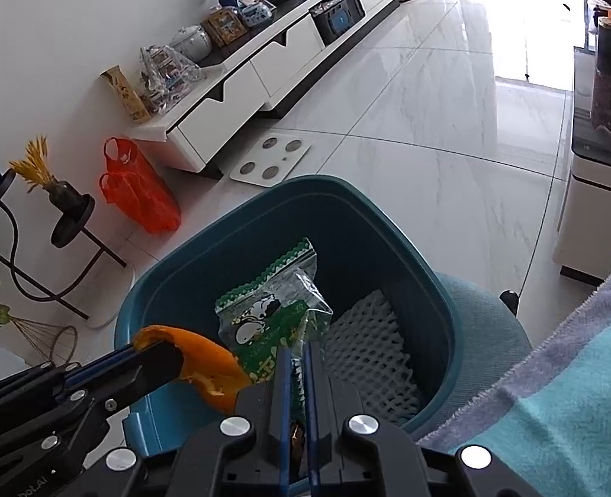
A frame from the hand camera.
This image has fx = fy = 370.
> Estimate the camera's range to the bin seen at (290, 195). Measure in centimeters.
~27 cm
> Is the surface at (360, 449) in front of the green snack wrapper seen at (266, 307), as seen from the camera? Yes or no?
yes
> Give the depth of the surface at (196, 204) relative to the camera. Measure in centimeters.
~142 cm
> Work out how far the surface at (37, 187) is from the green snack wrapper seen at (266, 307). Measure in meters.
~1.43 m
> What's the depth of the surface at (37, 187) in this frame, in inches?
~44 in
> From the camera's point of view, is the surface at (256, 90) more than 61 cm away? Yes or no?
yes
